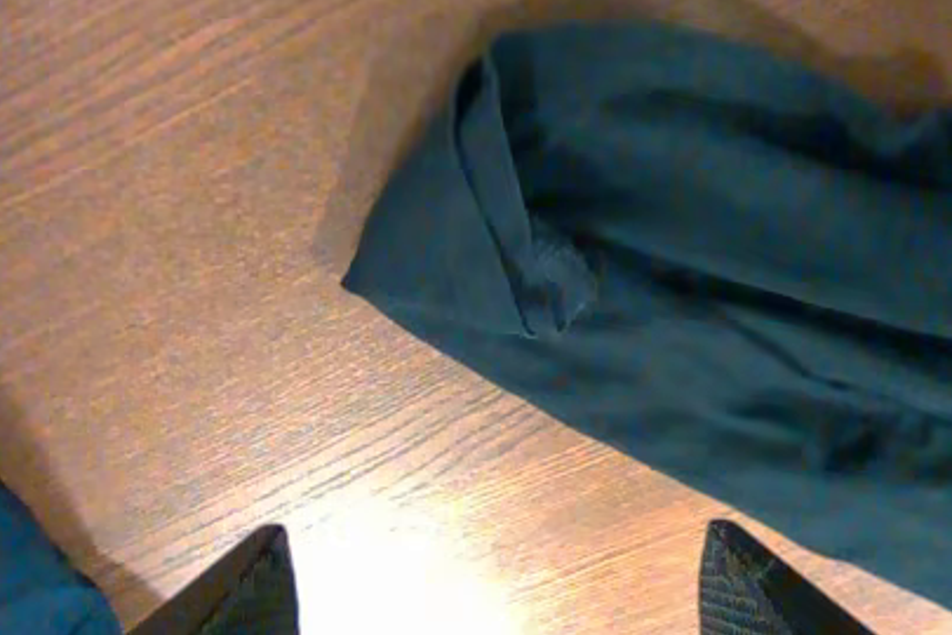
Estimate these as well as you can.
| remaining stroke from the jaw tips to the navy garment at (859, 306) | 162 millimeters |
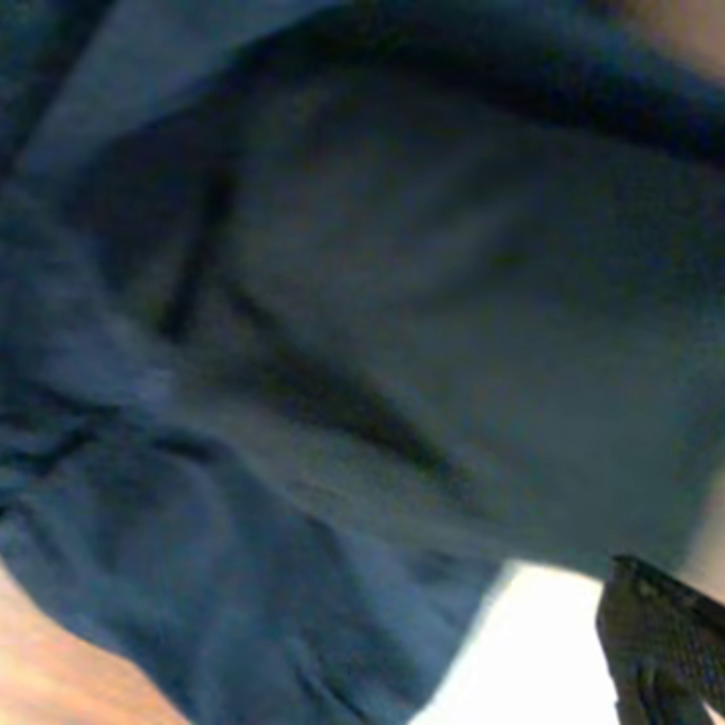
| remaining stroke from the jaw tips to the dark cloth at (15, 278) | 147 millimeters |
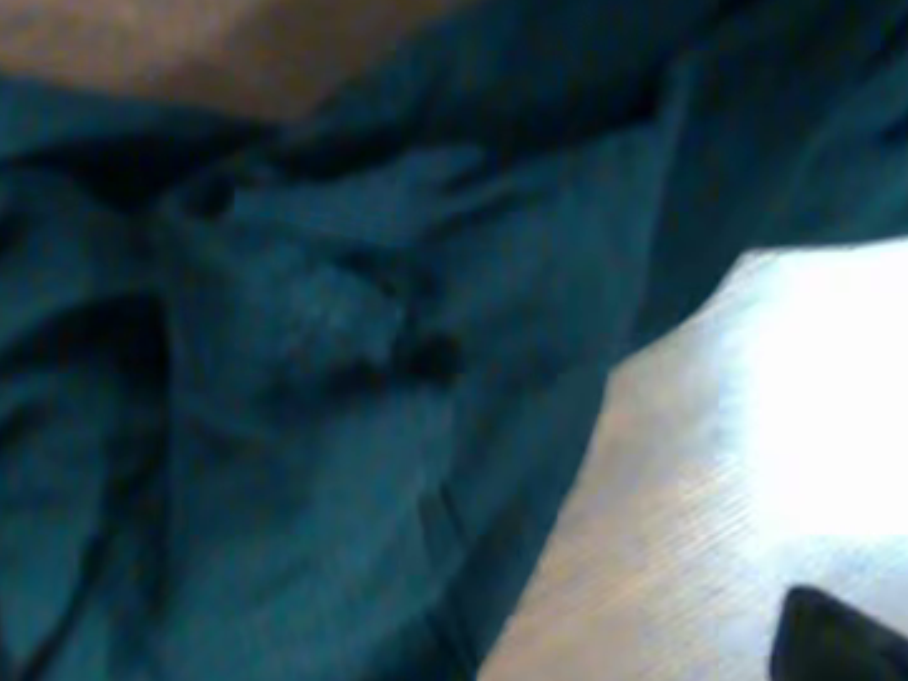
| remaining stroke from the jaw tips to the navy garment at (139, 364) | 84 millimeters |
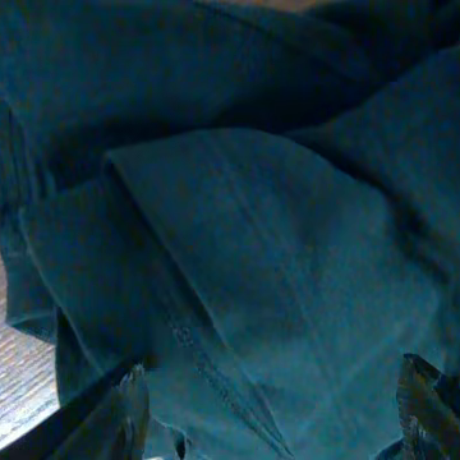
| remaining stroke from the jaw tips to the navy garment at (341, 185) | 48 millimeters |
